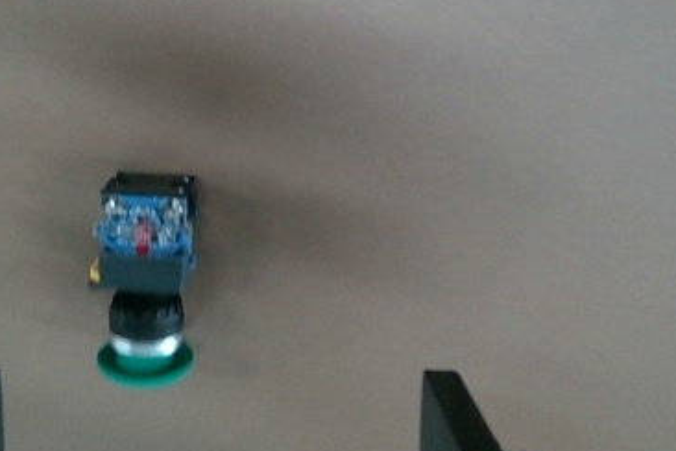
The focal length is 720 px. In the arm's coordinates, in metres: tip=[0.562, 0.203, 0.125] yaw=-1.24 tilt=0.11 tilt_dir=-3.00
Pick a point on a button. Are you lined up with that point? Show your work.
Button: pixel (144, 291)
Spot straight below the gripper: (241, 203)
Gap right in the image ≈ -0.035 m
Gap up in the image ≈ -0.024 m
Image right, in the arm's axes = (cos(yaw), sin(yaw)) = (cos(-1.24), sin(-1.24)) = (0.325, -0.946)
Image up, in the arm's axes = (-sin(yaw), cos(yaw)) = (0.946, 0.325)
Move = gap right × image right + gap up × image up = -0.035 × (0.325, -0.946) + (-0.024) × (0.946, 0.325) = (-0.034, 0.025) m
Goal = tip + move = (0.562, 0.203) + (-0.034, 0.025) = (0.528, 0.228) m
Length of the move = √((-0.034)² + 0.025²) = 0.042 m
Lined up (within 0.02 m)? 0.042 ≥ 0.02, so no
